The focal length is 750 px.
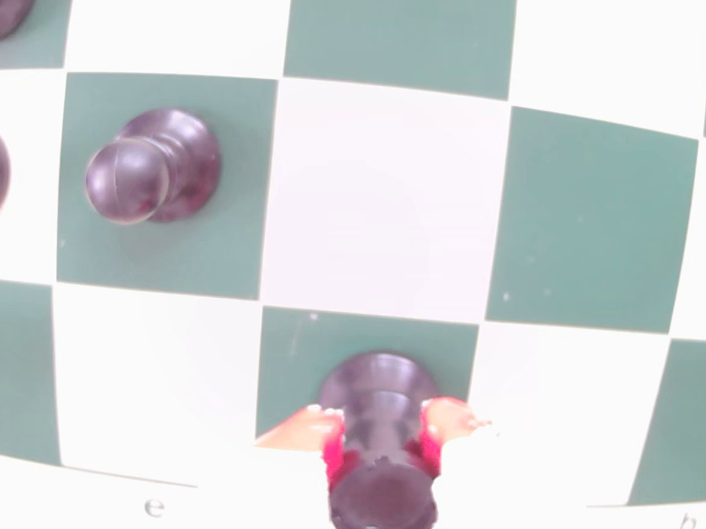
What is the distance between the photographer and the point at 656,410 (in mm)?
127

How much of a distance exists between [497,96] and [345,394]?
53mm

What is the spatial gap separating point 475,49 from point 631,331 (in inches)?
2.21

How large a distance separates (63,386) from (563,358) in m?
0.089

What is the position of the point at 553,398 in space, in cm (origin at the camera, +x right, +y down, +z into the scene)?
(3.5, 2.4, 12.5)

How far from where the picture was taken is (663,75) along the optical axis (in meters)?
0.113

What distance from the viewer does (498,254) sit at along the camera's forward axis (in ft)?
0.392

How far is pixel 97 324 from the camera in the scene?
12.0 cm

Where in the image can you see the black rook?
[378, 433]

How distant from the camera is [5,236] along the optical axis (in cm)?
11.6

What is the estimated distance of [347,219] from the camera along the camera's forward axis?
117 mm

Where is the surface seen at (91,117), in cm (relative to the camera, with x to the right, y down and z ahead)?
(-4.3, -2.4, 11.2)

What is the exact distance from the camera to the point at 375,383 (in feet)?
0.381

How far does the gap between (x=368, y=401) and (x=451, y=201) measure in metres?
0.034

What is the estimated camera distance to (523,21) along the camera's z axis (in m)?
0.111
